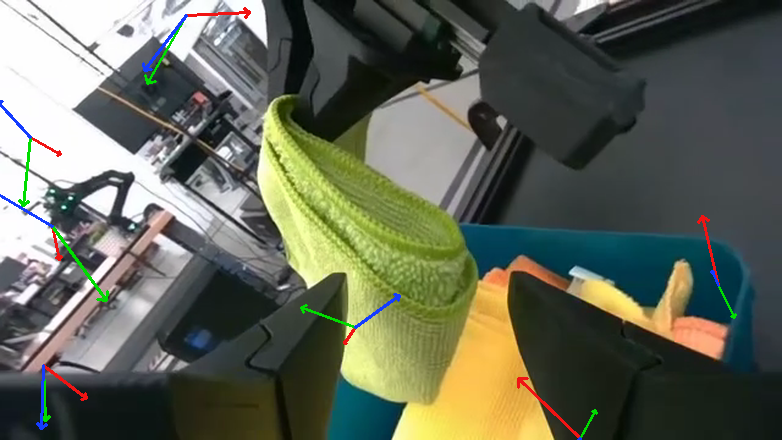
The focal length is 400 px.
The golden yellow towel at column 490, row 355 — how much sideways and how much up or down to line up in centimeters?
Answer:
Jog 3.5 cm right and 6.6 cm down.
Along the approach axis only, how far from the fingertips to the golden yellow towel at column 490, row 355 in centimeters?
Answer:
The golden yellow towel at column 490, row 355 is 5.7 cm ahead.
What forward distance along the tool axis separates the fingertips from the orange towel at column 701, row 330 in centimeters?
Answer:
0.7 cm.
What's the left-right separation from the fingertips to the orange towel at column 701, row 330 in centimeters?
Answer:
Estimate: 8.6 cm right.
